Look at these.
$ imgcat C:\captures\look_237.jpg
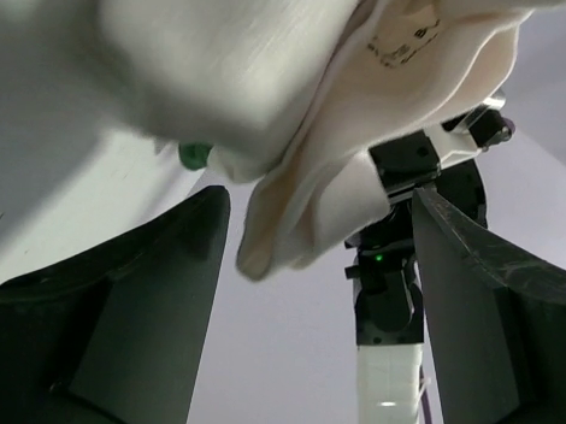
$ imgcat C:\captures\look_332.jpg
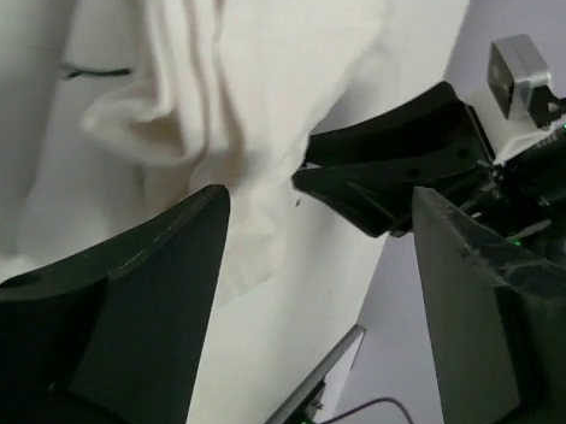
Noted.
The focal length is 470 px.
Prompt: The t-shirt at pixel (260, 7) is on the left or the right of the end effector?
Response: Left, no doubt.

